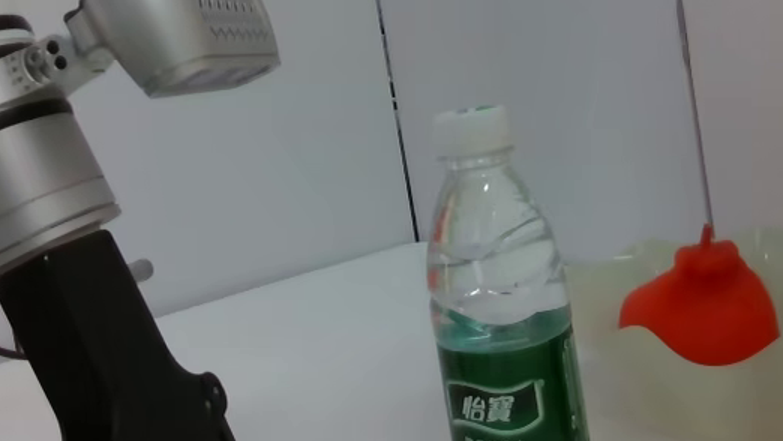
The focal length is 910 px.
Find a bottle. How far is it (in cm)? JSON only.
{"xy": [504, 324], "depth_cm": 37.3}
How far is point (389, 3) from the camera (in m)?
0.968
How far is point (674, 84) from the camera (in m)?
0.671
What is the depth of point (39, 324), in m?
0.346
